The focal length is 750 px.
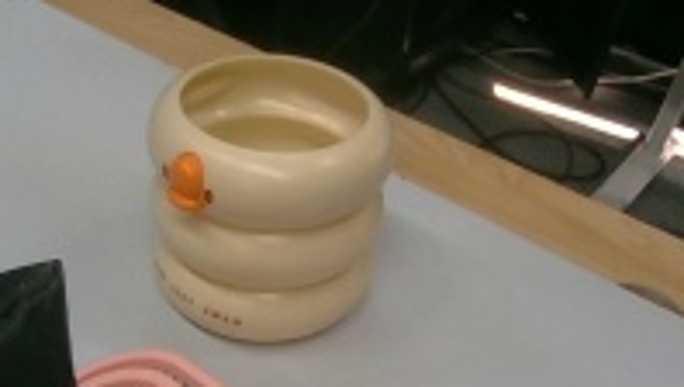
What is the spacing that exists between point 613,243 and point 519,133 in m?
1.358

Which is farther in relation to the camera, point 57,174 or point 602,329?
point 57,174

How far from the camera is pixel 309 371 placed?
12.76 inches

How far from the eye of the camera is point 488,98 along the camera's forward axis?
1.914 meters

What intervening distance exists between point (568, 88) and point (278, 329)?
1800 mm

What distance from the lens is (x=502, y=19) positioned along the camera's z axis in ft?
7.130

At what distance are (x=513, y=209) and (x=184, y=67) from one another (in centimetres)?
26.5

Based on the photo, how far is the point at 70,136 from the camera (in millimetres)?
447

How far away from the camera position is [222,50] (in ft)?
1.978

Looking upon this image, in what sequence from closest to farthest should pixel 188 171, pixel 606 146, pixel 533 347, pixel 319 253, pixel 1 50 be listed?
pixel 188 171, pixel 319 253, pixel 533 347, pixel 1 50, pixel 606 146

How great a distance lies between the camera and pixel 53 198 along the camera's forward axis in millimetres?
398

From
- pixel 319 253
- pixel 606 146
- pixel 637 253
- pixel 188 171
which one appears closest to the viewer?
pixel 188 171

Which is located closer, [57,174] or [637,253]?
[57,174]

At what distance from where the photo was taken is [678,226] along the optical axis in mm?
1556

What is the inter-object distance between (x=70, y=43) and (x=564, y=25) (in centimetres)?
153.9

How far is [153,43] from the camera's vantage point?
59.6 cm

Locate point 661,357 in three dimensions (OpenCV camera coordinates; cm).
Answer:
(15.2, 7.9, 35.8)

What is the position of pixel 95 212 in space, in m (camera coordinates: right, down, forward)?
(-0.131, 0.010, 0.393)

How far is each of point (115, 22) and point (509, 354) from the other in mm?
434

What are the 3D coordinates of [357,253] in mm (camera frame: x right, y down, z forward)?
(6, 26, 324)

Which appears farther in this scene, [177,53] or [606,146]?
[606,146]

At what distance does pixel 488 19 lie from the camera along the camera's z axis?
210.3 cm

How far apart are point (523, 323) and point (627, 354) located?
50 millimetres
